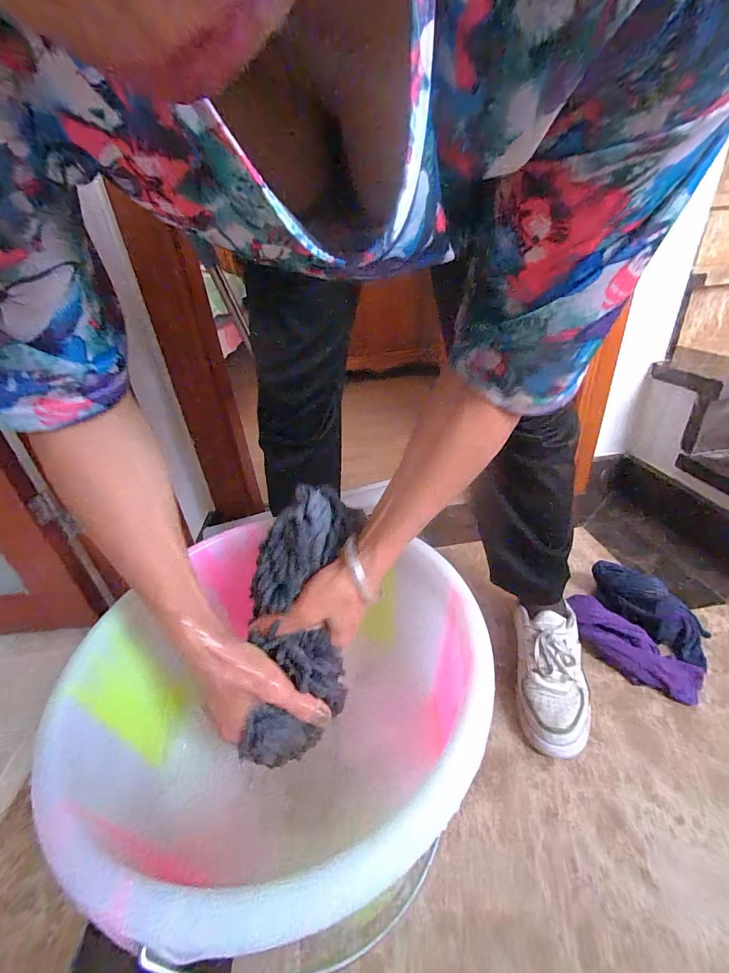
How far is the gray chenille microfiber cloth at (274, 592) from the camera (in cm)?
34.2
